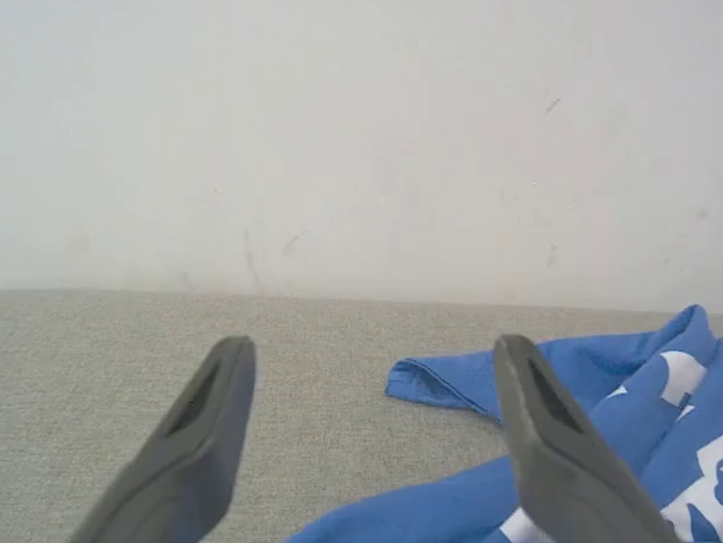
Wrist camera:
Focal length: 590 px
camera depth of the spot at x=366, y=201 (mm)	499
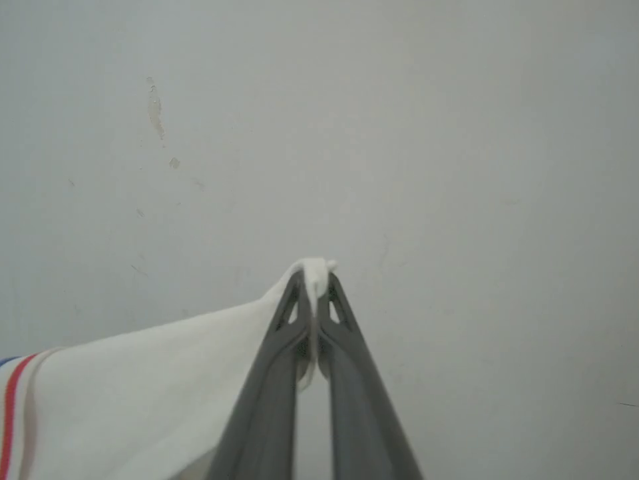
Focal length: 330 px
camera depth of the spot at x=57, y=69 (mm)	439
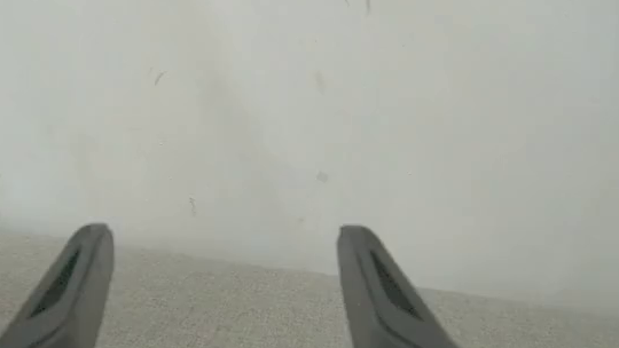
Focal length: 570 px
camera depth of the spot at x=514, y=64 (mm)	457
